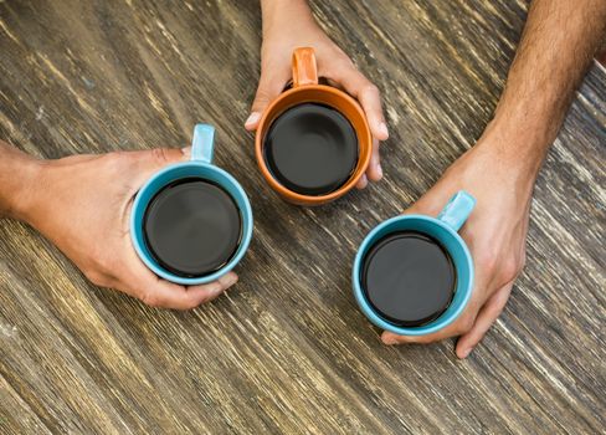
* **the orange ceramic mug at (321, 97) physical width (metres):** 0.080
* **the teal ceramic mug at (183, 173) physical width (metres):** 0.083
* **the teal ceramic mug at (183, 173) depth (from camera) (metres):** 0.651
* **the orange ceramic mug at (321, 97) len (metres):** 0.115
